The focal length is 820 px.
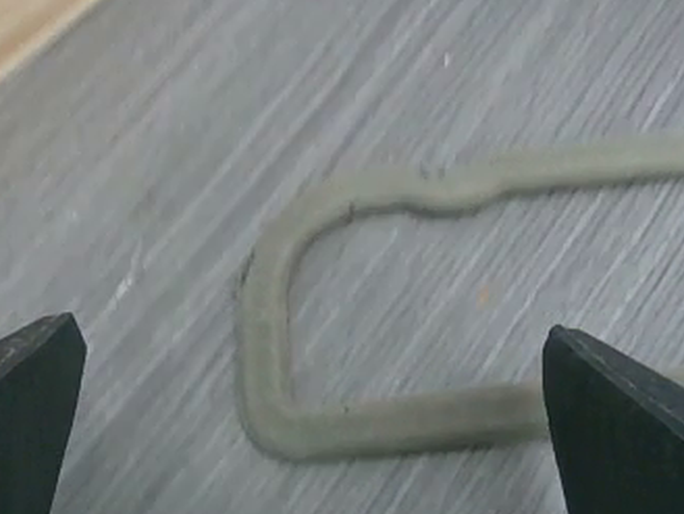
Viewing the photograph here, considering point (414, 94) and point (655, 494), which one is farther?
point (414, 94)

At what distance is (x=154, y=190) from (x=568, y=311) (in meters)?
0.107

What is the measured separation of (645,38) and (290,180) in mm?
100

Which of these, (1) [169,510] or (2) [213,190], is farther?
(2) [213,190]

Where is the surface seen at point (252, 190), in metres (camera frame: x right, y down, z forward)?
(-0.023, -0.017, 0.209)

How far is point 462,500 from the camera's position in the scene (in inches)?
6.81

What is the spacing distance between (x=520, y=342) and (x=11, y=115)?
151 millimetres

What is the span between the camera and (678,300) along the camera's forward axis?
18.5 centimetres

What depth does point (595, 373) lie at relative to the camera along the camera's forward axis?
12.4cm

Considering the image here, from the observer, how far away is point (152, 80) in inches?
8.91

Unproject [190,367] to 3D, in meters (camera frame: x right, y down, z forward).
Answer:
(-0.036, 0.026, 0.191)

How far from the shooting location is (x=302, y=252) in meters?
0.199

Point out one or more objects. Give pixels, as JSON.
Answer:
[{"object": "bare hanger", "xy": [591, 167]}]

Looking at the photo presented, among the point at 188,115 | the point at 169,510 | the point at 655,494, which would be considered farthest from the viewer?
the point at 188,115

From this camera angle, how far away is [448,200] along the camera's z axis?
0.197 metres

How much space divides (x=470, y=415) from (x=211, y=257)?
0.073 metres

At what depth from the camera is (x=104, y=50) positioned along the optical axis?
0.232 m

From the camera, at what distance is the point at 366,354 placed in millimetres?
188
